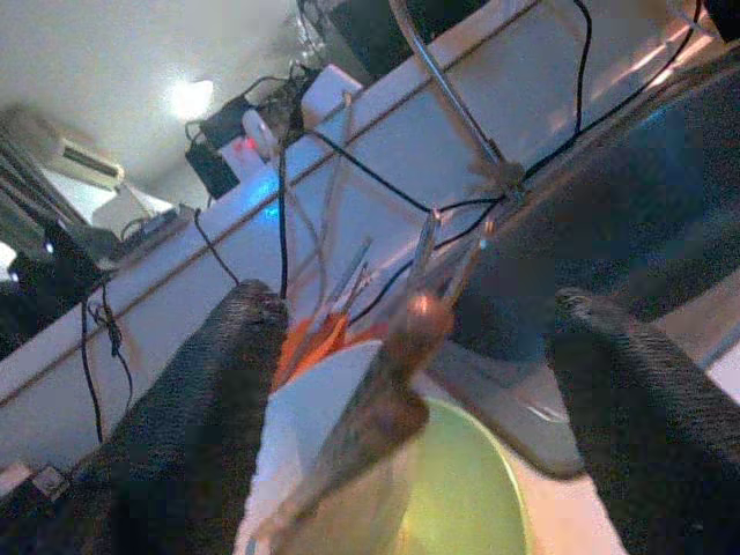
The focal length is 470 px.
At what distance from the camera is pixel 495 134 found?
2.126 ft

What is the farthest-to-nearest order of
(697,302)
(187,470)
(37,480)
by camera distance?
(37,480), (697,302), (187,470)

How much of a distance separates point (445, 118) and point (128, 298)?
47.1 centimetres

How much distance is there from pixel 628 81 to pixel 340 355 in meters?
0.657

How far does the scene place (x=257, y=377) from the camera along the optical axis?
0.264ft

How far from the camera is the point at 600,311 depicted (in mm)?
85

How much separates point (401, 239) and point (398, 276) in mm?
52

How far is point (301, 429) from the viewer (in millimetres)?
264

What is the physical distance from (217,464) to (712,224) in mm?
664

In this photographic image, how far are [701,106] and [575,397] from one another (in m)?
0.603

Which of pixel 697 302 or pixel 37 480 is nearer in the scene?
pixel 697 302

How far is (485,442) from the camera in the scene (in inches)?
8.06

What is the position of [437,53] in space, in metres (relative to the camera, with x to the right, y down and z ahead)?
(0.084, -0.297, 0.590)

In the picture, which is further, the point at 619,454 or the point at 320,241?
the point at 320,241

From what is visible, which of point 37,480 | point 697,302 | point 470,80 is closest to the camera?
point 697,302

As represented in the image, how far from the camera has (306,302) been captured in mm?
618

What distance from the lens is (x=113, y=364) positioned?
22.94 inches

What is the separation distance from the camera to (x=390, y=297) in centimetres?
60.2

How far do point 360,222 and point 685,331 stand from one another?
0.464m

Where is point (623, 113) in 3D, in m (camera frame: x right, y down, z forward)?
(0.345, -0.234, 0.628)

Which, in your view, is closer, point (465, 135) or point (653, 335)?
point (653, 335)

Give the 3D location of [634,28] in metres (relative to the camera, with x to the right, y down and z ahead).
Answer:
(0.381, -0.374, 0.664)

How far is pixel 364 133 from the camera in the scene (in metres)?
0.605
